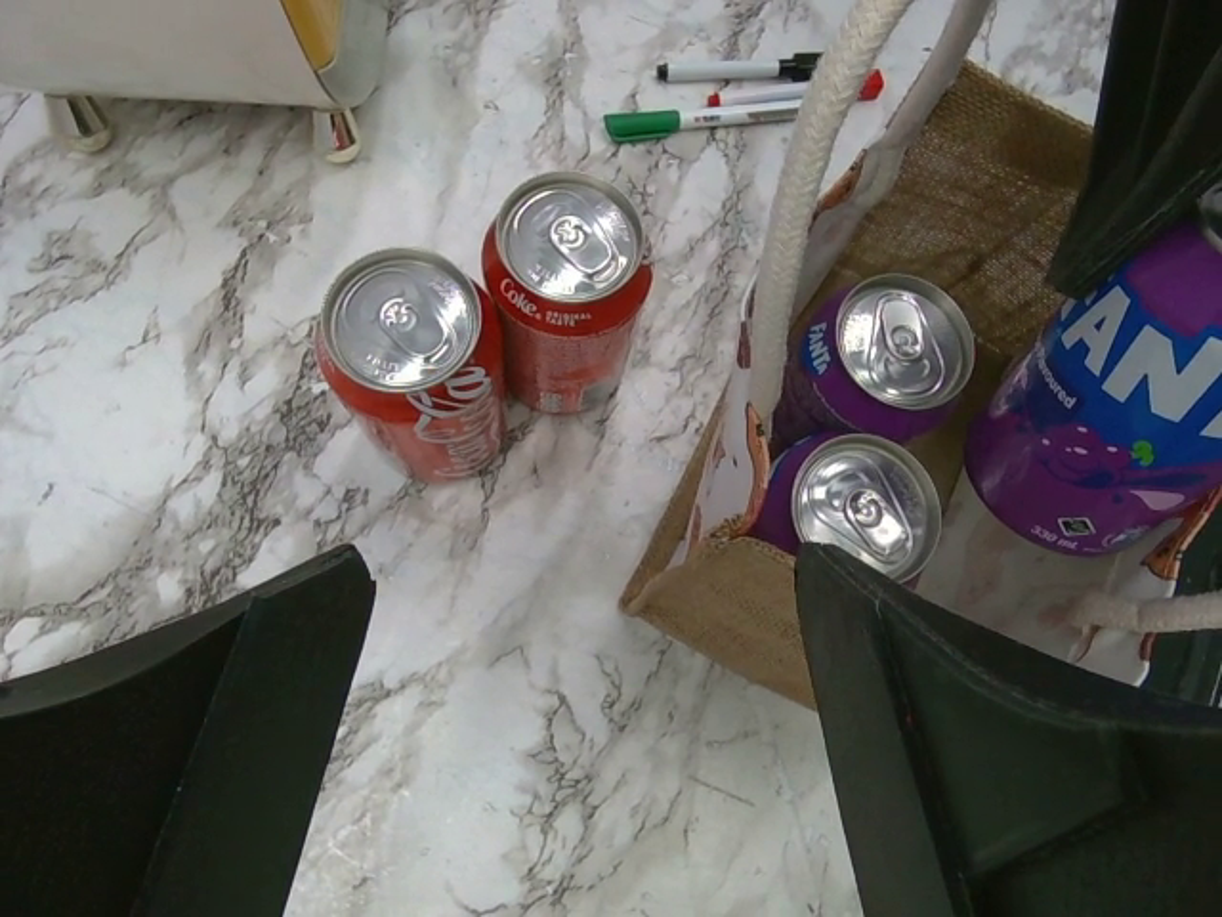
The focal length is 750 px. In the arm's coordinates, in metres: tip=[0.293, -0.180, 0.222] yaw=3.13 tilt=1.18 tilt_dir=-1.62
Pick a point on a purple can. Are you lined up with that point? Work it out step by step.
Purple can: at (881, 363)
Spot straight below the gripper: (559, 643)
Error right in the picture ≈ 0.112 m
Error up in the picture ≈ 0.089 m
Picture right, in the arm's axes = (cos(yaw), sin(yaw)) = (cos(3.13), sin(3.13)) = (-1.000, 0.012)
Picture up, in the arm's axes = (-sin(yaw), cos(yaw)) = (-0.012, -1.000)
Move = error right × picture right + error up × picture up = 0.112 × (-1.000, 0.012) + 0.089 × (-0.012, -1.000) = (-0.113, -0.088) m
New position = tip + move = (0.293, -0.180) + (-0.113, -0.088) = (0.180, -0.268) m
Distance to move = √((-0.113)² + (-0.088)²) = 0.143 m
Lined up (within 0.02 m)? 0.143 ≥ 0.02, so no
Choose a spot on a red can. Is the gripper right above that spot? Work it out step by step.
Red can: at (566, 268)
Spot straight below the gripper: (559, 643)
Error right in the picture ≈ -0.002 m
Error up in the picture ≈ 0.121 m
Picture right, in the arm's axes = (cos(yaw), sin(yaw)) = (cos(3.13), sin(3.13)) = (-1.000, 0.012)
Picture up, in the arm's axes = (-sin(yaw), cos(yaw)) = (-0.012, -1.000)
Move = error right × picture right + error up × picture up = -0.002 × (-1.000, 0.012) + 0.121 × (-0.012, -1.000) = (0.001, -0.121) m
New position = tip + move = (0.293, -0.180) + (0.001, -0.121) = (0.294, -0.301) m
Distance to move = √(0.001² + (-0.121)²) = 0.121 m
Lined up (within 0.02 m)? 0.121 ≥ 0.02, so no
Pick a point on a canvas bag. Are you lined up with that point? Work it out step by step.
Canvas bag: at (957, 201)
Spot straight below the gripper: (559, 643)
Error right in the picture ≈ 0.165 m
Error up in the picture ≈ 0.176 m
Picture right, in the arm's axes = (cos(yaw), sin(yaw)) = (cos(3.13), sin(3.13)) = (-1.000, 0.012)
Picture up, in the arm's axes = (-sin(yaw), cos(yaw)) = (-0.012, -1.000)
Move = error right × picture right + error up × picture up = 0.165 × (-1.000, 0.012) + 0.176 × (-0.012, -1.000) = (-0.167, -0.174) m
New position = tip + move = (0.293, -0.180) + (-0.167, -0.174) = (0.126, -0.354) m
Distance to move = √((-0.167)² + (-0.174)²) = 0.241 m
Lined up (within 0.02 m)? 0.241 ≥ 0.02, so no
